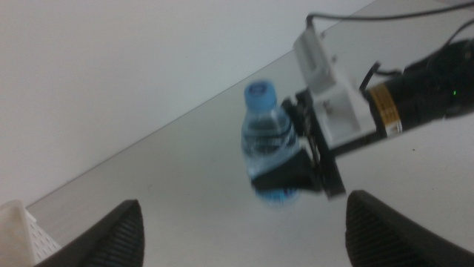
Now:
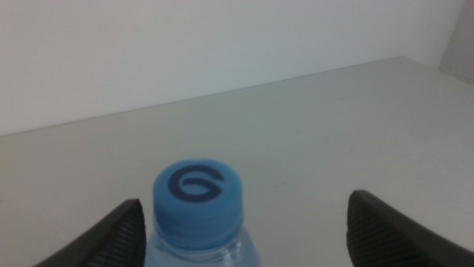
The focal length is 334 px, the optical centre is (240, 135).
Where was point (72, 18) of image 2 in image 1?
[143, 73]
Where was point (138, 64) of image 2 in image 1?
[189, 84]
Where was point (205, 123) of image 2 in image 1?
[245, 109]
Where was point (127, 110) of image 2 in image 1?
[191, 114]
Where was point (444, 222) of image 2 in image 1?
[416, 138]
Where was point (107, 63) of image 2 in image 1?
[170, 91]
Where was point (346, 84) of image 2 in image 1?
[343, 38]
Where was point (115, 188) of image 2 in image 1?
[207, 171]
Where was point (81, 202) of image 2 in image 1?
[192, 185]
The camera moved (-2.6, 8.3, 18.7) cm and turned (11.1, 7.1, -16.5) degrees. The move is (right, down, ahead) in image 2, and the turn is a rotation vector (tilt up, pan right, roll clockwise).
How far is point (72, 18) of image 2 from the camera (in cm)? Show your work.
Same point in image 1: (143, 73)
Lens distortion: small
Corrected for the turn = (143, 73) rotated by (-11.1, -7.1, 16.5) degrees = (113, 105)
Shift in y = 105 - 18 = 87 px
Pixels from centre = 105 - 135 = -30 px
Depth = (focal length * move down - pixels from centre * move ahead) / shift = (334 * 8.3 - (-30) * 18.7) / 87 = (2772.2 - (-561)) / 87 = 3333.2 / 87 = 38.3 cm
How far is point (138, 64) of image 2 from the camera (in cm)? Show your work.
Same point in image 1: (189, 84)
Lens distortion: small
Corrected for the turn = (189, 84) rotated by (-11.1, -7.1, 16.5) degrees = (155, 129)
Shift in y = 129 - 64 = 65 px
Pixels from centre = 129 - 135 = -6 px
Depth = (focal length * move down - pixels from centre * move ahead) / shift = (334 * 8.3 - (-6) * 18.7) / 65 = (2772.2 - (-112.2)) / 65 = 2884.4 / 65 = 44.4 cm
